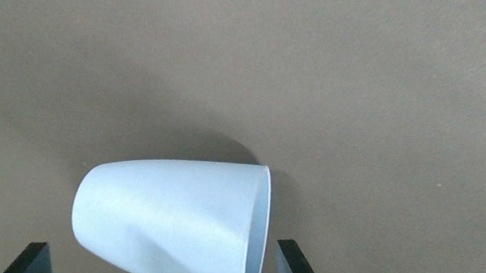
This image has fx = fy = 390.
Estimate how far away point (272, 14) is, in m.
0.21
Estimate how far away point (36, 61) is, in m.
0.26
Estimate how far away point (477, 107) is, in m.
0.20
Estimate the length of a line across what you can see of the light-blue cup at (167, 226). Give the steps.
Real size ≈ 10.9 cm
Endpoints: (71, 214), (265, 240)
Size in pixels = √((265 − 71)² + (240 − 214)²) = 196 px
